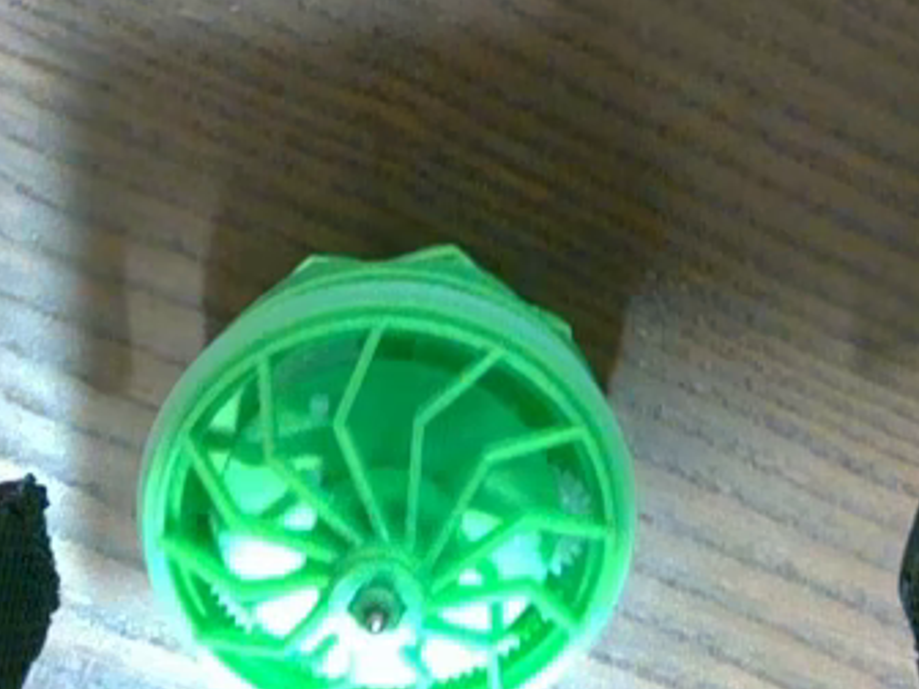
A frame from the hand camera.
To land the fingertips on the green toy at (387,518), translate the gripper 0.7cm to the left, 0.7cm up and 0.5cm back.
